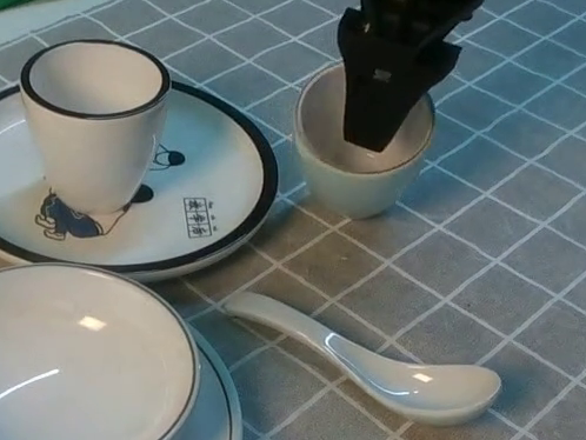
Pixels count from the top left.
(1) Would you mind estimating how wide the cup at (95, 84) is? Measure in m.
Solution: about 0.068 m
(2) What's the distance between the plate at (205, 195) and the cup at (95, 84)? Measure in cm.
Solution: about 9.0 cm
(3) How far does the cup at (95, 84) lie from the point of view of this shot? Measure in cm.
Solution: about 56.9 cm
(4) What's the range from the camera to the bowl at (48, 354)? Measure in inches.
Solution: about 19.0 in
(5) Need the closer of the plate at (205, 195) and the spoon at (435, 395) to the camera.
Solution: the spoon
